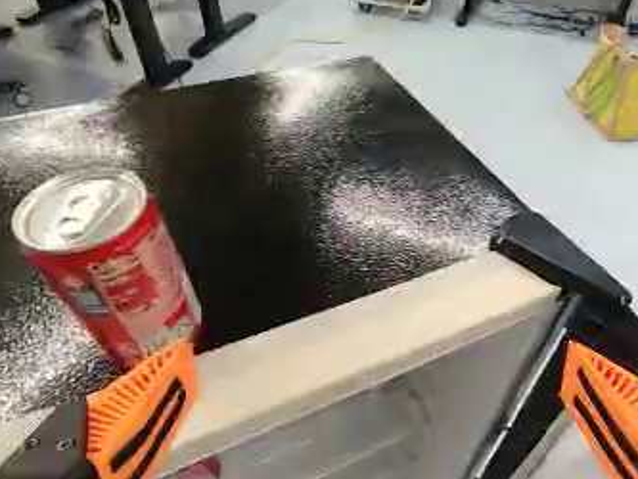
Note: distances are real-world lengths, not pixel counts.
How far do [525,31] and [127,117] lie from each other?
2.83m

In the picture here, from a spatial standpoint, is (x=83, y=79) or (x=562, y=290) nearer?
(x=562, y=290)

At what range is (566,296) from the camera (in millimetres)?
304

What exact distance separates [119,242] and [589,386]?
8.24 inches

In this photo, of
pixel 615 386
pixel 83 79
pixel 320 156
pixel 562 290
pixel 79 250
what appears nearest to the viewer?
pixel 615 386

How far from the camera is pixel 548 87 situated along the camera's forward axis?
217.2 centimetres

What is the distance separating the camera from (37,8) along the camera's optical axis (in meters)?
2.93

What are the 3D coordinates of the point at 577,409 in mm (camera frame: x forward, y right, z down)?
(156, 95, 63)

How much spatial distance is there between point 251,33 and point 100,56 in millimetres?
769

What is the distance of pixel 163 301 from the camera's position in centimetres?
26.4

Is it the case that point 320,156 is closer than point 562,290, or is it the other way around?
point 562,290

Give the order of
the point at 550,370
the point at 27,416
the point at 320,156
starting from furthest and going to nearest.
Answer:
the point at 320,156 → the point at 550,370 → the point at 27,416

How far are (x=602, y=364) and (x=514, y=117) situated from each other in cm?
208.0

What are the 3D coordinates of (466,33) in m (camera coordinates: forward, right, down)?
(2.636, 0.870, -1.209)

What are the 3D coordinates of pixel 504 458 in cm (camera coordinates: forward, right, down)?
(45.9, 19.8, 23.4)

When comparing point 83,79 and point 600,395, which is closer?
point 600,395

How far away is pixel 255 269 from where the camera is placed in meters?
0.33

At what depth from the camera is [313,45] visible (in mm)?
2530

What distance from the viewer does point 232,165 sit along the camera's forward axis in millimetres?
420

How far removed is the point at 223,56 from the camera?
2434 millimetres

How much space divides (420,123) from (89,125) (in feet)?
1.05

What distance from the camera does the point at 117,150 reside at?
17.45 inches

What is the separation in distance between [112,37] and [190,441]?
2.78 m
